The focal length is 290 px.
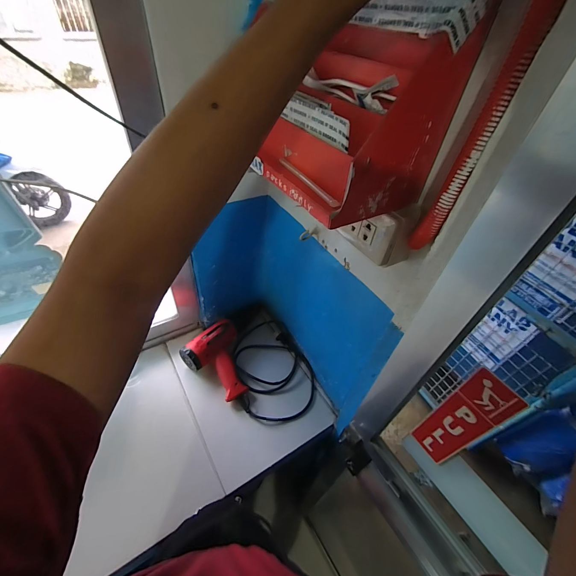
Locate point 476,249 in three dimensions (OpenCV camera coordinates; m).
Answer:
(0.166, -0.034, 0.256)

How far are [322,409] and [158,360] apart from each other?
1.471ft

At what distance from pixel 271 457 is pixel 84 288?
600 mm

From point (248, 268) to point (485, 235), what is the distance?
1.987ft

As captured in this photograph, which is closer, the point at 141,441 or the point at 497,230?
the point at 497,230

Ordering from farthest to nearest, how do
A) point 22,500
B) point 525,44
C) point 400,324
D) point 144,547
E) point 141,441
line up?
point 141,441
point 144,547
point 400,324
point 525,44
point 22,500

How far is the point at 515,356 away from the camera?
1.15 meters

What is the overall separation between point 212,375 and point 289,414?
223 millimetres

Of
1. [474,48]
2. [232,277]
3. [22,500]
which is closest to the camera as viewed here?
[22,500]

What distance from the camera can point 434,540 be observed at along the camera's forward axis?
452 millimetres

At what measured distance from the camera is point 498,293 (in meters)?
0.25

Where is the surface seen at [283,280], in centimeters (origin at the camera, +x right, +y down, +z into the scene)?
(-1.2, -1.8, 75.2)

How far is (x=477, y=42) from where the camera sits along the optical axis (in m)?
0.25

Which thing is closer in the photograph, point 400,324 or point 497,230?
point 497,230

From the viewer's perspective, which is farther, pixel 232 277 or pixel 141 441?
pixel 232 277

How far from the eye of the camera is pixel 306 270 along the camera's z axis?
0.64m

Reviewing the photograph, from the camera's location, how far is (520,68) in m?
0.21

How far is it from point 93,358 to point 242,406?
22.90 inches

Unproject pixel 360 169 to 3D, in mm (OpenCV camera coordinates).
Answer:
(66, -109, 266)

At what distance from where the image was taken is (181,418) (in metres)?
0.67

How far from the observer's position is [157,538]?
0.53 m

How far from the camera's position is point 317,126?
0.30 metres

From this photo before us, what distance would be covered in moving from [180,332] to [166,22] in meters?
0.66
